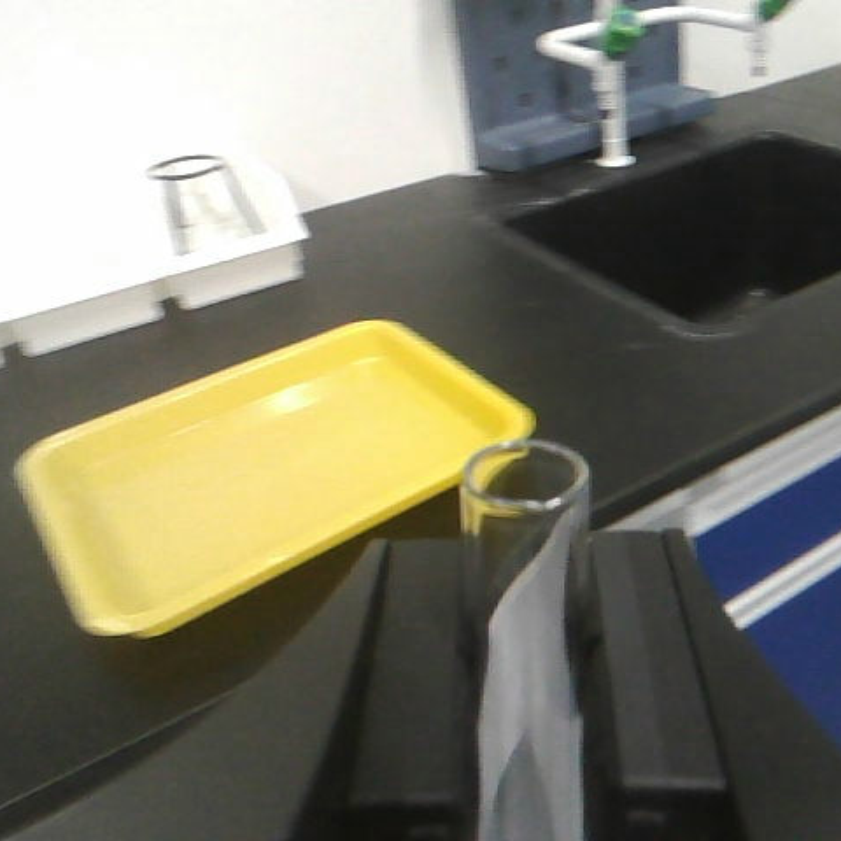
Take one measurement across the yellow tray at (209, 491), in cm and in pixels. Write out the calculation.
Physical span ≈ 32.7 cm
Opposite edges: (51, 557), (480, 379)
Apparent span = √((480 − 51)² + (557 − 379)²) = 464 px
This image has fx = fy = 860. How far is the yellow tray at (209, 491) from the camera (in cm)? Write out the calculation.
Distance from the camera = focal length × physical span / apparent span = 860 × 32.7 / 464 = 60.6 cm
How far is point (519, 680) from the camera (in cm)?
10.5
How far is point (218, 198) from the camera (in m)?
0.984
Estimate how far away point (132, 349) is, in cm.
86.2
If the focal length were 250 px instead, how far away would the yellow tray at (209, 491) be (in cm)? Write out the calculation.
Distance from the camera = focal length × physical span / apparent span = 250 × 32.7 / 464 = 17.6 cm
